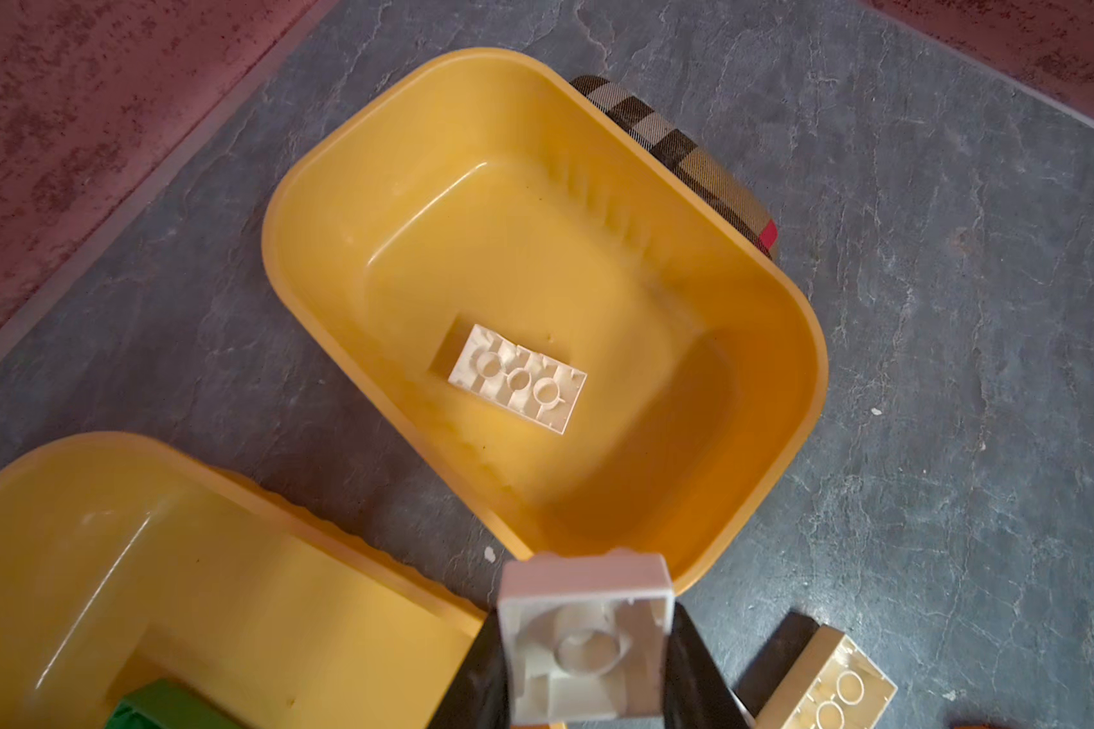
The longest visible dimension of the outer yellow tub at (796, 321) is 245 millimeters.
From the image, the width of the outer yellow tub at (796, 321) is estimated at 163 millimeters.
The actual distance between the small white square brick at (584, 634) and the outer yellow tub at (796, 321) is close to 168 millimeters.
